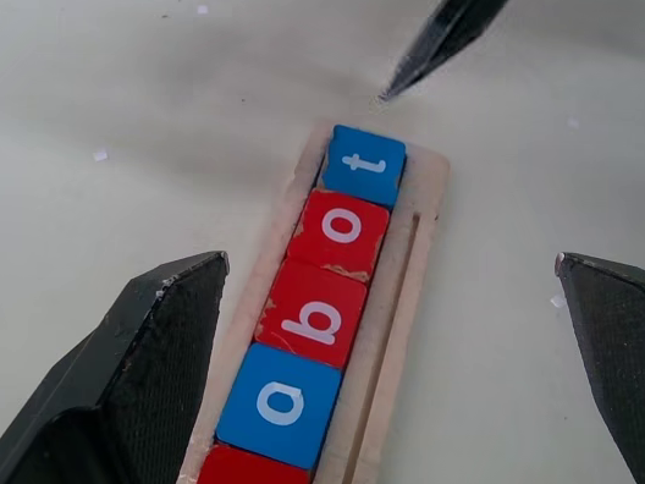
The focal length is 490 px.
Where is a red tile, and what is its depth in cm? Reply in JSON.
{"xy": [309, 318], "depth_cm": 16.7}
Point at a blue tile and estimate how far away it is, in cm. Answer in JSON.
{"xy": [277, 410], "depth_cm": 15.2}
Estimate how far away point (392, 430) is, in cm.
16.1
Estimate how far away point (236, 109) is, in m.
0.21
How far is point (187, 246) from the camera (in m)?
0.18
